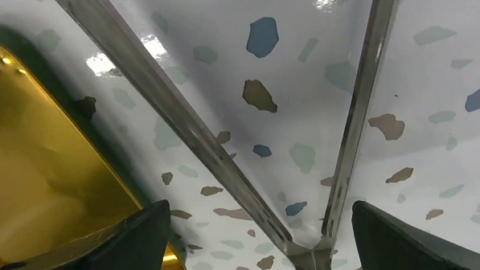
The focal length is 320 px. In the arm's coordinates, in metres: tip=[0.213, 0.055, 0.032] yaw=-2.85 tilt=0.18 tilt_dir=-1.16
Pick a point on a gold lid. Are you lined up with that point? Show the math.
Gold lid: pixel (57, 157)
Where the gripper would land: (262, 171)
Error right in the picture ≈ -0.107 m
Error up in the picture ≈ 0.009 m
Picture right, in the arm's axes = (cos(yaw), sin(yaw)) = (cos(-2.85), sin(-2.85)) = (-0.958, -0.287)
Picture up, in the arm's axes = (-sin(yaw), cos(yaw)) = (0.287, -0.958)
Move = error right × picture right + error up × picture up = -0.107 × (-0.958, -0.287) + 0.009 × (0.287, -0.958) = (0.105, 0.022) m
Goal = tip + move = (0.213, 0.055) + (0.105, 0.022) = (0.318, 0.077) m
Distance to move = √(0.105² + 0.022²) = 0.107 m
Lined up (within 0.02 m)? 0.107 ≥ 0.02, so no
